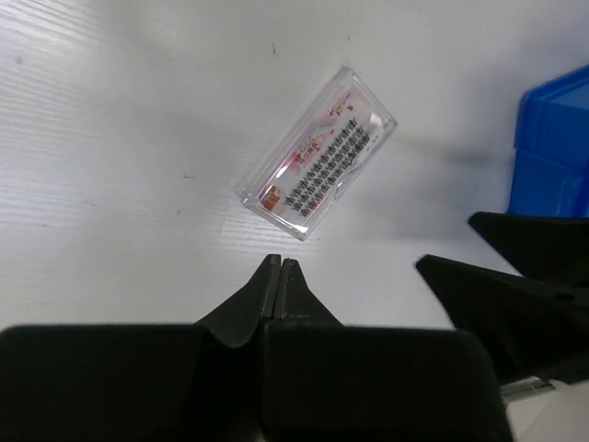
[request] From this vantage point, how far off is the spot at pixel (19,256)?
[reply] Looks like 0.218 m.
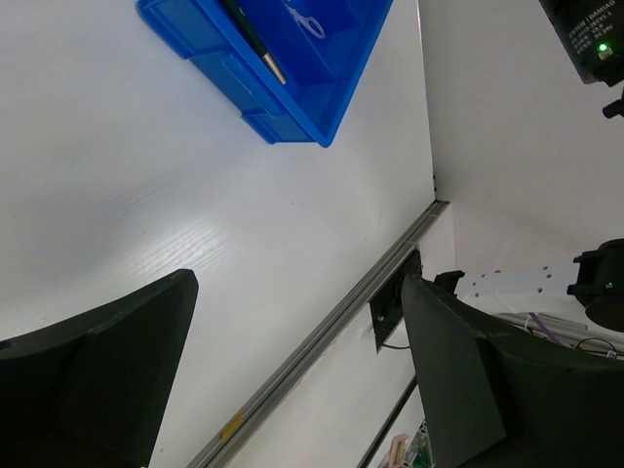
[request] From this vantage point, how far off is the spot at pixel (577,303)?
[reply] Looks like 0.454 m.
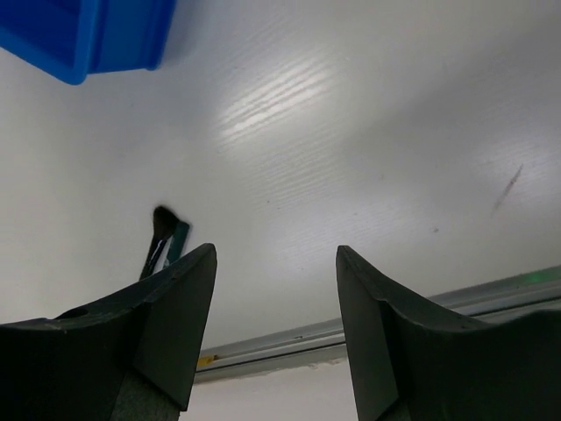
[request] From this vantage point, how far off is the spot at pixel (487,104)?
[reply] Looks like 0.231 m.
